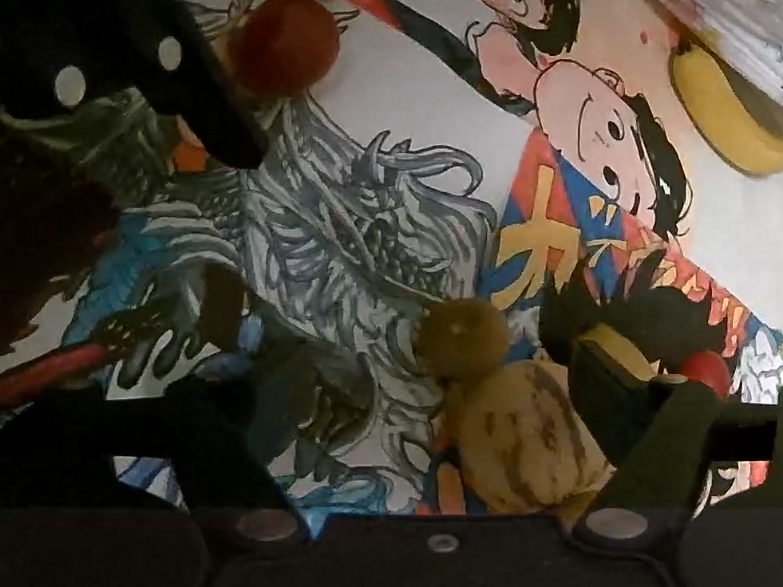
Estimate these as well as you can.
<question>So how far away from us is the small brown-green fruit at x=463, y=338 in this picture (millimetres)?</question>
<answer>Depth: 179 mm.</answer>
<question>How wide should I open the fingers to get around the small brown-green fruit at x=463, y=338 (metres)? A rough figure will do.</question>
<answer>Around 0.03 m, I'd say.</answer>
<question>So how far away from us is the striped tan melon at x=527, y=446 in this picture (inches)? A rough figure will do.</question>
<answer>Somewhere near 6 in.</answer>
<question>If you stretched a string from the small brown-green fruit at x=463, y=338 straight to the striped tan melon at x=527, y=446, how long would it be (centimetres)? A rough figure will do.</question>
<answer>They're about 4 cm apart.</answer>
